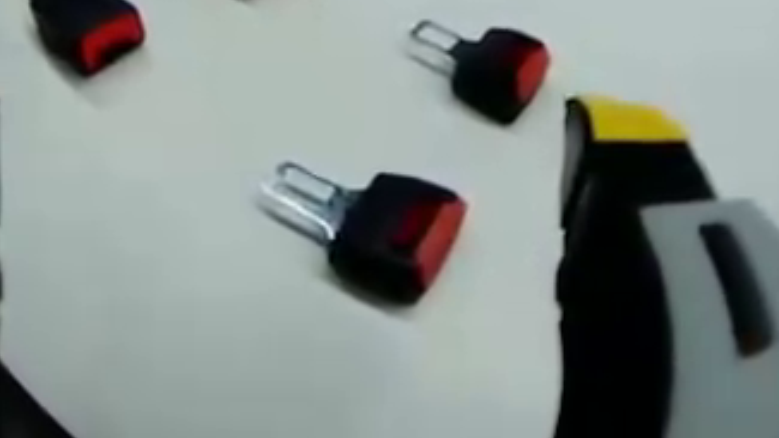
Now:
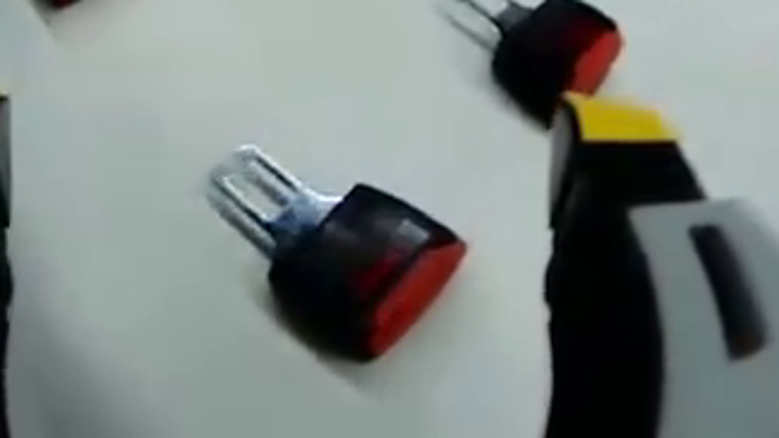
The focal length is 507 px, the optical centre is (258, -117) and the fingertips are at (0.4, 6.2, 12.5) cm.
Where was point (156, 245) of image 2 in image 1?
[225, 247]
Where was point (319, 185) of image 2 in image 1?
[346, 180]
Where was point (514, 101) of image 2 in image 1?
[476, 111]
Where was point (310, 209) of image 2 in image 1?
[345, 197]
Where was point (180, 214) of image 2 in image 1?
[235, 220]
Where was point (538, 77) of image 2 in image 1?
[490, 89]
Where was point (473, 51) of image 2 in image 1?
[435, 78]
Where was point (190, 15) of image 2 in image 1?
[204, 73]
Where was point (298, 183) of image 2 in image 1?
[331, 180]
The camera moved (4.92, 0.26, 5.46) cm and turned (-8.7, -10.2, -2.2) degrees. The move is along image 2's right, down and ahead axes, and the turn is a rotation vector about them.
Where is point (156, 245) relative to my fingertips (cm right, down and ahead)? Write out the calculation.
Match in image 1: (225, 247)
Lens distortion: significant, but it mostly cancels in the depth
Without the rotation = (225, 247) rotated by (8.7, 10.2, 2.2) degrees = (303, 142)
Parallax in x = 303 − 156 = 147 px
Pixels from centre = 303 − 258 = 45 px
Depth = (focal length × move right − pixels from centre × move ahead) / parallax = (507 × 4.92 − 45 × 5.46) / 147 = (2494.44 − 245.7) / 147 = 2248.74 / 147 = 15.3 cm
Right of the camera ≈ -3.8 cm
Down from the camera ≈ 13.7 cm
Offset = (right, down, depth) − fingertips = (-3.8, 13.7, 15.3) − (0.4, 6.2, 12.5) = (-4.2, 7.5, 2.8) cm
Is that point where the fingertips would close? no
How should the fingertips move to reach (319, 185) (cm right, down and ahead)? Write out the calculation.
Match in image 1: (346, 180)
Lens distortion: significant, but it mostly cancels in the depth
Without the rotation = (346, 180) rotated by (8.7, 10.2, 2.2) degrees = (423, 99)
Parallax in x = 423 − 319 = 104 px
Pixels from centre = 423 − 258 = 165 px
Depth = (focal length × move right − pixels from centre × move ahead) / parallax = (507 × 4.92 − 165 × 5.46) / 104 = (2494.44 − 900.9) / 104 = 1593.54 / 104 = 15.3 cm
Right of the camera ≈ 2.1 cm
Down from the camera ≈ 10.5 cm
Offset = (right, down, depth) − fingertips = (2.1, 10.5, 15.3) − (0.4, 6.2, 12.5) = (1.7, 4.3, 2.8) cm
Is that point where the fingertips would close? no
